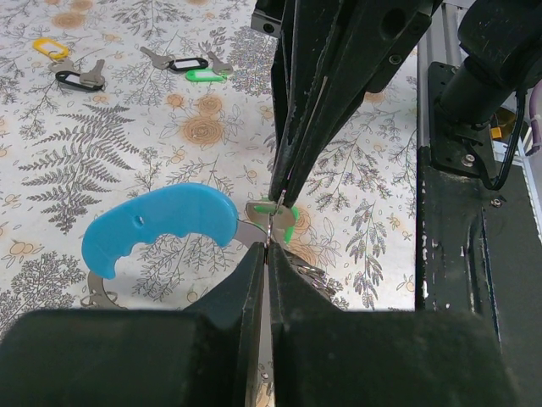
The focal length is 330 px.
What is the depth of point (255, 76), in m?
0.409
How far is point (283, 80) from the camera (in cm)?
16.8
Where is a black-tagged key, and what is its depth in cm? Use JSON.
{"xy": [189, 64], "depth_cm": 40.0}
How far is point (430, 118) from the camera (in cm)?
39.7
